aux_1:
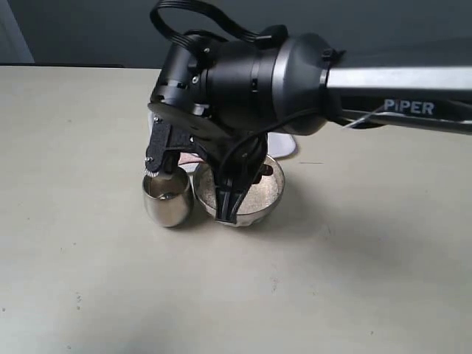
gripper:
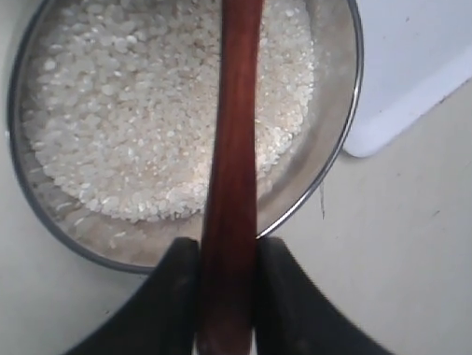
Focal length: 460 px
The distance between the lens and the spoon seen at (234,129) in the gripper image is 4.0 in.
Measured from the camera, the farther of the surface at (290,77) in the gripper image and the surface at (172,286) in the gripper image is the surface at (290,77) in the gripper image.
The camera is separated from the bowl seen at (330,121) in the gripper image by 8.2 in.
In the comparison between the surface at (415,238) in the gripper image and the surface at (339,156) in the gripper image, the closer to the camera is the surface at (339,156) in the gripper image.
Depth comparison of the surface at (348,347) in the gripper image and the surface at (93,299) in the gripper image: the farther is the surface at (93,299) in the gripper image.
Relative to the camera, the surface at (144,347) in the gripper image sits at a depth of 2.8 in.
